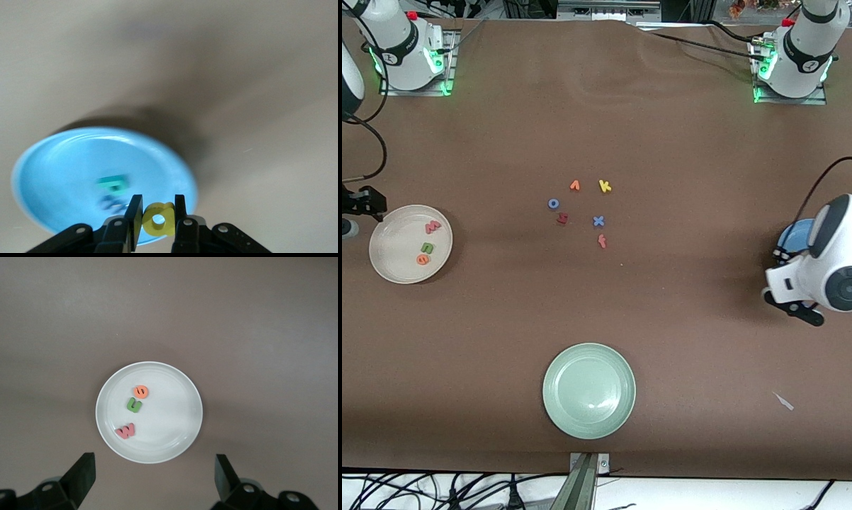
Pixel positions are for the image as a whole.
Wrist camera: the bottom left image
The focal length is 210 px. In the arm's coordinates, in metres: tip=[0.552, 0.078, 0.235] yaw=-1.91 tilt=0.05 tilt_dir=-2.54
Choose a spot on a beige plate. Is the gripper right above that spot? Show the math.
Beige plate: pixel (169, 415)
Going straight down, the gripper lands at: (158, 397)
Offset right in the image ~ 0.020 m
Offset up in the image ~ -0.034 m
Image right, in the arm's axes = (cos(yaw), sin(yaw)) = (cos(-1.91), sin(-1.91)) = (-0.333, -0.943)
Image up, in the arm's axes = (-sin(yaw), cos(yaw)) = (0.943, -0.333)
Move = offset right * image right + offset up * image up = 0.020 * (-0.333, -0.943) + (-0.034) * (0.943, -0.333) = (-0.039, -0.008) m
Target = tip + move = (0.552, 0.078) + (-0.039, -0.008) = (0.513, 0.070) m
Distance to move = sqrt((-0.039)**2 + (-0.008)**2) = 0.040 m
Lined up (within 0.02 m)? 0.040 >= 0.02, so no
